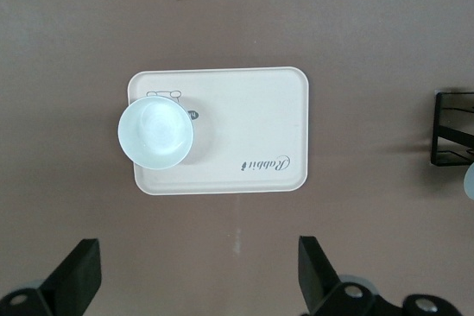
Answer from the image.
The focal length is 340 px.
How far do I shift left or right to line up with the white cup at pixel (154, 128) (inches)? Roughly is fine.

4 in to the left or so.

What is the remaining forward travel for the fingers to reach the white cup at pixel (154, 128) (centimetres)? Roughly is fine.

The white cup at pixel (154, 128): 41 cm.

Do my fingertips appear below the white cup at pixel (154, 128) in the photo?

Yes.

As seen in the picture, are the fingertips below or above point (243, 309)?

In the picture, the fingertips are above point (243, 309).

